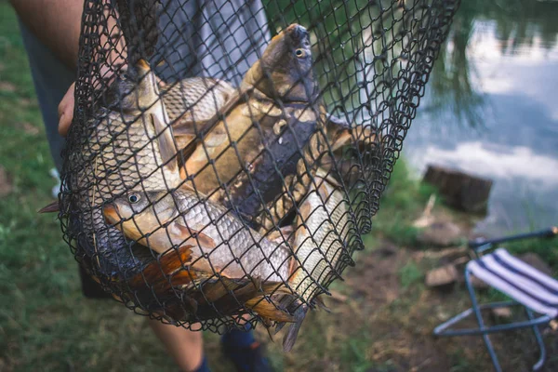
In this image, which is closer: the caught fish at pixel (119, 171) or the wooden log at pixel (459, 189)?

the caught fish

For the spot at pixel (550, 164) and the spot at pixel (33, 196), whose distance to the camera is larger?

the spot at pixel (550, 164)

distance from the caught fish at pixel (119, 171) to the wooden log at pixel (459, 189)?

2.38 m

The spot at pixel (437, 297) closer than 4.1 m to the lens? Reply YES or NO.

YES

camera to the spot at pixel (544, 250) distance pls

2.15 m

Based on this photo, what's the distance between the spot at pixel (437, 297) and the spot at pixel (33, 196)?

1.35 m

